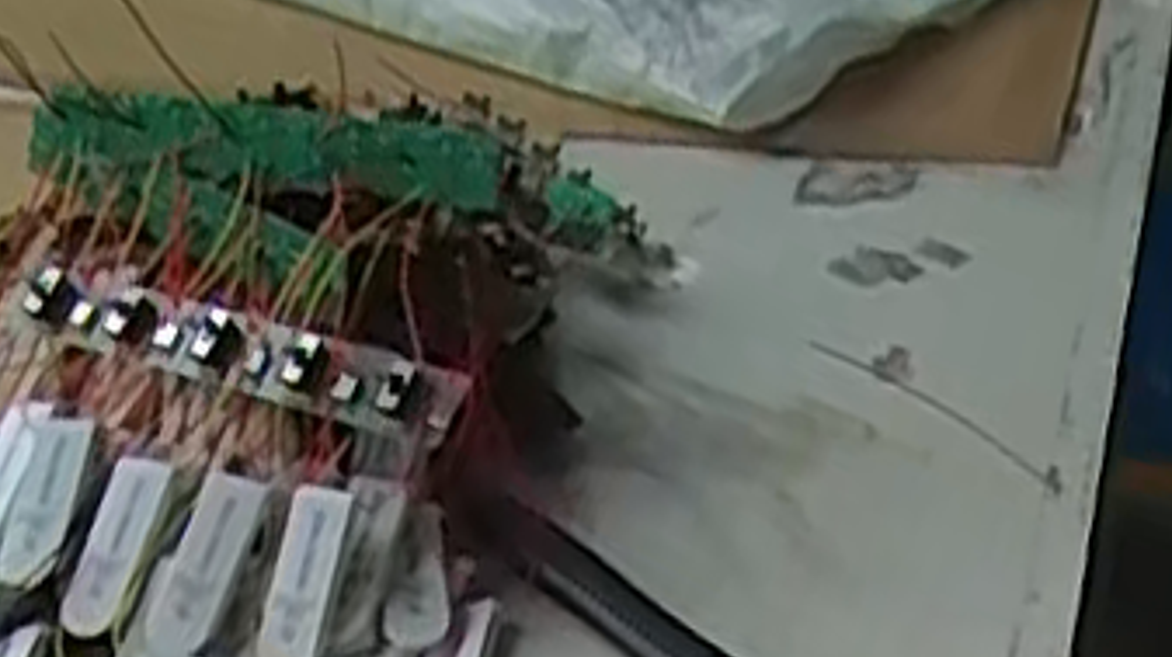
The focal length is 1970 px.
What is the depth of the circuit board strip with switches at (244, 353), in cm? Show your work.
Edges: (22, 290), (457, 412)
Real size ≈ 14.9 cm
Size in the image = √((457 − 22)² + (412 − 290)²) = 452 px
Depth = focal length × real size ÷ size in the image = 1970 × 14.9 ÷ 452 = 64.9 cm
